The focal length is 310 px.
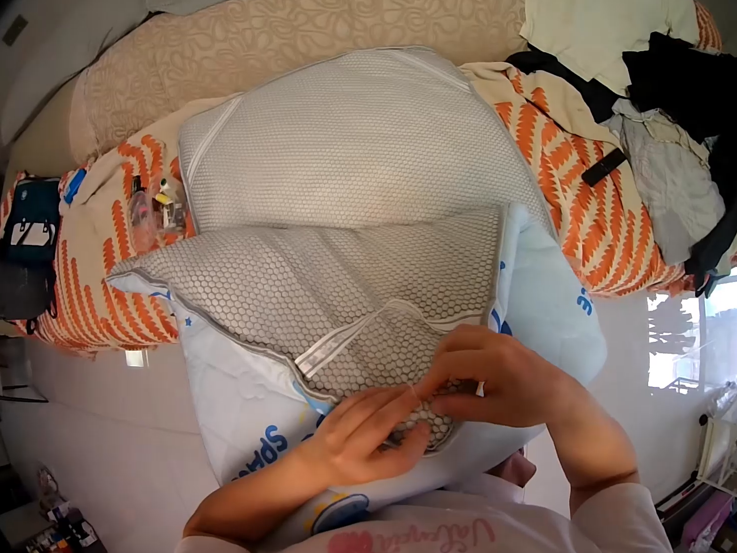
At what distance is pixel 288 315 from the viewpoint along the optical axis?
348 mm

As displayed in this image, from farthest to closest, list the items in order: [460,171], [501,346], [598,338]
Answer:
[460,171] → [598,338] → [501,346]

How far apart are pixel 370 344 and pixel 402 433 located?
11.1 centimetres

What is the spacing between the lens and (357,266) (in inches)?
17.25

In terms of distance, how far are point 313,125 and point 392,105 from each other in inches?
6.40

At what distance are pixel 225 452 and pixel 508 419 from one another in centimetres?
37.7

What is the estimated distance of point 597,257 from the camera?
1.899 feet

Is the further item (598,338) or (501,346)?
(598,338)

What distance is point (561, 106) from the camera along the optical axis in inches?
22.68

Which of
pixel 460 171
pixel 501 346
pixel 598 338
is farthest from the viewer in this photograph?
pixel 460 171

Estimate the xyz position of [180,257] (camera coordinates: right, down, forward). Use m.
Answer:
(-0.242, -0.026, 0.343)

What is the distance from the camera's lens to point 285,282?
368 mm

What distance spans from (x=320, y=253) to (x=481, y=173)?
0.333m

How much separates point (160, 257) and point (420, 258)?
0.350 meters

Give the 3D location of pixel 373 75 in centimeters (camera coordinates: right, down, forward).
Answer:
(0.7, -43.7, 56.3)

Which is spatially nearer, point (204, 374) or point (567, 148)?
point (204, 374)

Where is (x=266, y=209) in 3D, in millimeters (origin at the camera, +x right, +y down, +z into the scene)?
(-188, -123, 537)

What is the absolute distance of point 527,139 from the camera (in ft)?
1.795

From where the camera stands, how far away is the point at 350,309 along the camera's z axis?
1.207ft

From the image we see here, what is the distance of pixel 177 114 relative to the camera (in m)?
0.625

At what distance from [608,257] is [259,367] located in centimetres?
75.4

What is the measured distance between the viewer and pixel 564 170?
569mm

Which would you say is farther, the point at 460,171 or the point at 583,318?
the point at 460,171
